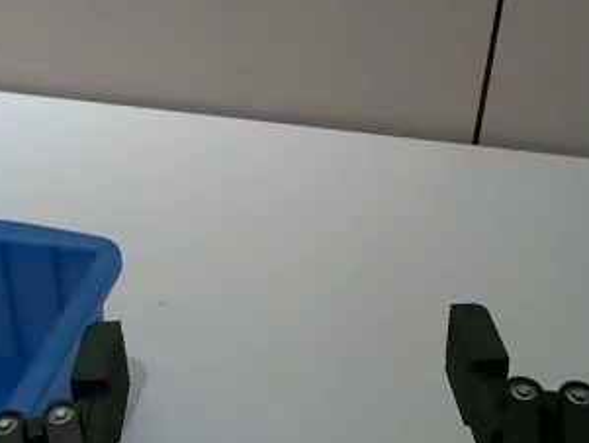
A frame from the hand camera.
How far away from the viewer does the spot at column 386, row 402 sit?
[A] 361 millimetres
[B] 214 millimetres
[A]
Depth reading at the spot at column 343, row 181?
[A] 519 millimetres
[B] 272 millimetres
[A]
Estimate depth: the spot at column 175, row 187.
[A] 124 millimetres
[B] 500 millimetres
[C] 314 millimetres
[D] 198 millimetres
[B]
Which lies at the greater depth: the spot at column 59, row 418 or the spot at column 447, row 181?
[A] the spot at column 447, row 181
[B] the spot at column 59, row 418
[A]
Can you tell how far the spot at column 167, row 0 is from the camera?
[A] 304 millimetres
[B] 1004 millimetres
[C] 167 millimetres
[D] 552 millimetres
[D]
